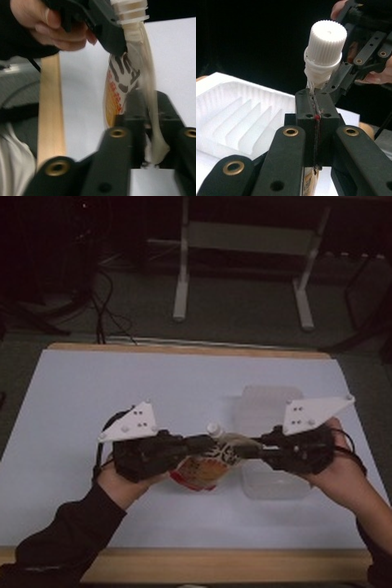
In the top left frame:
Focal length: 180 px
[INFO] the point at (x=24, y=155) / the pouch located at (x=123, y=88) distance: 316mm
[INFO] depth reading for the pouch located at (x=123, y=88): 123mm
[INFO] the point at (x=28, y=126) depth (from camera): 433mm
[INFO] Euclidean distance the point at (x=190, y=108) to the point at (x=69, y=161): 339mm
[INFO] camera depth of the point at (x=187, y=145): 61mm
[INFO] range to the point at (x=131, y=60): 101mm
